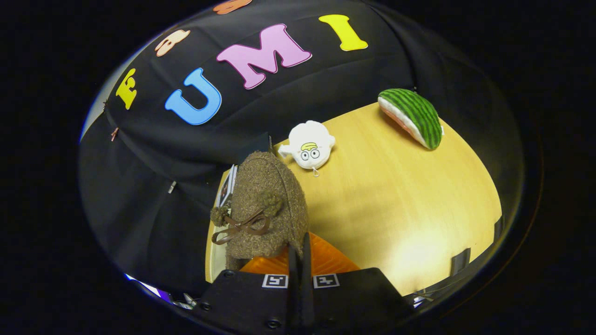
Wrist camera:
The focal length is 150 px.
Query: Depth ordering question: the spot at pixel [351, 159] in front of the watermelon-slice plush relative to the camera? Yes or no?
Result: No.
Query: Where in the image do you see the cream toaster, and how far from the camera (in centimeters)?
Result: I can't answer that: there isn't a cream toaster in the photo.
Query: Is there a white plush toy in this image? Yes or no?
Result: Yes.
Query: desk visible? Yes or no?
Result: Yes.
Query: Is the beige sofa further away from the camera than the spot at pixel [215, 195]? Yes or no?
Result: I can't find the beige sofa in this picture.
